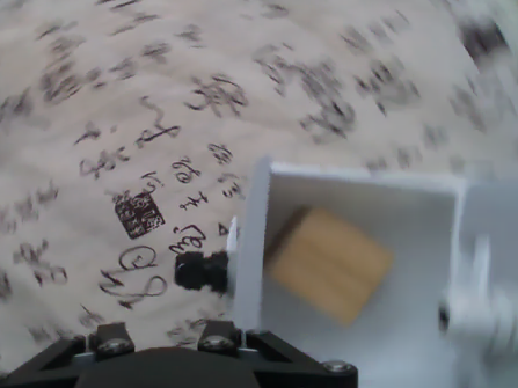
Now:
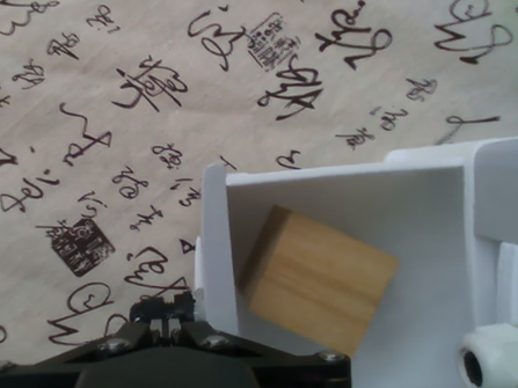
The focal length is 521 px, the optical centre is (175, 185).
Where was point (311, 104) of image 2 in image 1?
[344, 134]
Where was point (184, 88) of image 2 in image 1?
[245, 102]
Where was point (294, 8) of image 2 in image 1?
[344, 55]
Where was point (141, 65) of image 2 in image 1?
[214, 78]
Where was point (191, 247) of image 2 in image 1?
[226, 230]
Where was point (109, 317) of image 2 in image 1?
[151, 278]
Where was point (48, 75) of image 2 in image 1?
[137, 72]
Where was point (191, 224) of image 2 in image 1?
[229, 212]
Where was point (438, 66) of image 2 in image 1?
[452, 125]
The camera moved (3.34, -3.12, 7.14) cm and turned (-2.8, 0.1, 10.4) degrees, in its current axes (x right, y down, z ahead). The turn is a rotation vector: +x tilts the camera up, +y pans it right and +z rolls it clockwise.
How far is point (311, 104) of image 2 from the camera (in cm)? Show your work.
Same point in image 1: (344, 134)
Lens distortion: small
With the camera's turn undone = (344, 134) rotated by (2.8, -0.1, -10.4) degrees = (330, 78)
Disparity in y = 78 − 104 = -26 px
Pixels from centre = 78 − 185 = -107 px
Depth = (focal length × move down − pixels from centre × move ahead) ÷ disparity = (521 × (-3.12) − (-107) × 7.14) ÷ (-26) = (-1625.52 − (-763.98)) ÷ (-26) = -861.54 ÷ (-26) = 33.1 cm
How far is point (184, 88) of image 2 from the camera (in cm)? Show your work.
Same point in image 1: (245, 102)
Lens distortion: small
With the camera's turn undone = (245, 102) rotated by (2.8, -0.1, -10.4) degrees = (226, 64)
Disparity in x = 226 − 184 = 42 px
Pixels from centre = 226 − 175 = 51 px
Depth = (focal length × move right − pixels from centre × move ahead) ÷ disparity = (521 × 3.34 − 51 × 7.14) ÷ 42 = (1740.14 − 364.14) ÷ 42 = 1376 ÷ 42 = 32.8 cm
